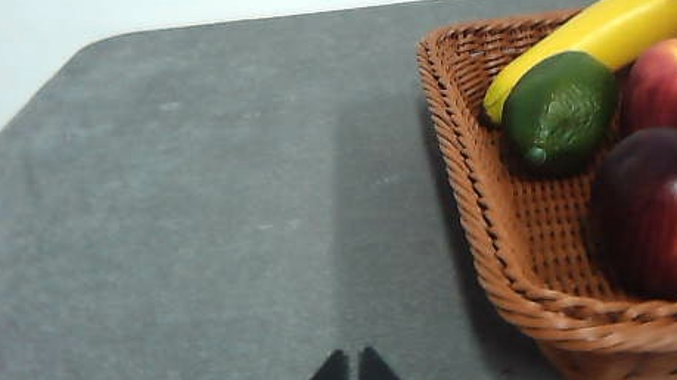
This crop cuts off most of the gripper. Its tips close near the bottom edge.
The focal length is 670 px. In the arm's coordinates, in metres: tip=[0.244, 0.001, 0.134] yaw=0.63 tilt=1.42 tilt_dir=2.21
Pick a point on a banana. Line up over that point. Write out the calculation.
Banana: pixel (668, 0)
Spot straight below the gripper: below the picture
Gap right in the picture ≈ 0.179 m
Gap up in the picture ≈ 0.303 m
Picture right, in the arm's axes = (cos(yaw), sin(yaw)) = (cos(0.63), sin(0.63)) = (0.808, 0.589)
Picture up, in the arm's axes = (-sin(yaw), cos(yaw)) = (-0.589, 0.808)
Move = gap right × picture right + gap up × picture up = 0.179 × (0.808, 0.589) + 0.303 × (-0.589, 0.808) = (-0.034, 0.350) m
Target = tip + move = (0.244, 0.001) + (-0.034, 0.350) = (0.210, 0.351) m
Length of the move = √((-0.034)² + 0.350²) = 0.352 m
Lined up before moving (within 0.02 m)? 0.352 ≥ 0.02, so no
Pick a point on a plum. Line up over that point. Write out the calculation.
Plum: pixel (671, 212)
Spot straight below the gripper: below the picture
Gap right in the picture ≈ 0.114 m
Gap up in the picture ≈ 0.127 m
Picture right, in the arm's axes = (cos(yaw), sin(yaw)) = (cos(0.63), sin(0.63)) = (0.808, 0.589)
Picture up, in the arm's axes = (-sin(yaw), cos(yaw)) = (-0.589, 0.808)
Move = gap right × picture right + gap up × picture up = 0.114 × (0.808, 0.589) + 0.127 × (-0.589, 0.808) = (0.017, 0.170) m
Target = tip + move = (0.244, 0.001) + (0.017, 0.170) = (0.261, 0.171) m
Length of the move = √(0.017² + 0.170²) = 0.171 m
Lined up before moving (within 0.02 m)? 0.171 ≥ 0.02, so no
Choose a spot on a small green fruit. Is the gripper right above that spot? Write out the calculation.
Small green fruit: pixel (559, 109)
Spot straight below the gripper: below the picture
Gap right in the picture ≈ 0.099 m
Gap up in the picture ≈ 0.229 m
Picture right, in the arm's axes = (cos(yaw), sin(yaw)) = (cos(0.63), sin(0.63)) = (0.808, 0.589)
Picture up, in the arm's axes = (-sin(yaw), cos(yaw)) = (-0.589, 0.808)
Move = gap right × picture right + gap up × picture up = 0.099 × (0.808, 0.589) + 0.229 × (-0.589, 0.808) = (-0.055, 0.243) m
Target = tip + move = (0.244, 0.001) + (-0.055, 0.243) = (0.189, 0.244) m
Length of the move = √((-0.055)² + 0.243²) = 0.249 m
Lined up (within 0.02 m)? 0.249 ≥ 0.02, so no
